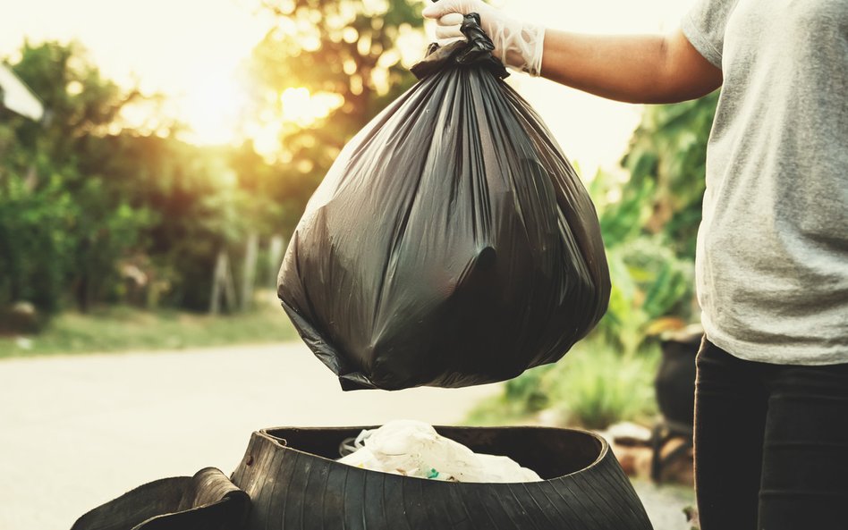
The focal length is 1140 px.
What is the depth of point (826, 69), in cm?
134.8
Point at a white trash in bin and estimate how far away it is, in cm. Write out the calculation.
Location: (429, 456)
Edges: (347, 447), (540, 477)
Span in pixels = √((540 - 347)² + (477 - 447)²) = 195 px
Actual span ≈ 27.4 cm
Depth = focal length × actual span / span in pixels = 1140 × 27.4 / 195 = 160.2 cm
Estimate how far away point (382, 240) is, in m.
1.43
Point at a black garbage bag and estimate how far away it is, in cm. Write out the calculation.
Location: (447, 238)
Edges: (377, 385), (514, 93)
Span in pixels = √((514 - 377)² + (385 - 93)²) = 323 px
Actual span ≈ 41.4 cm
Depth = focal length × actual span / span in pixels = 1140 × 41.4 / 323 = 146.1 cm
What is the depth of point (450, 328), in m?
1.40
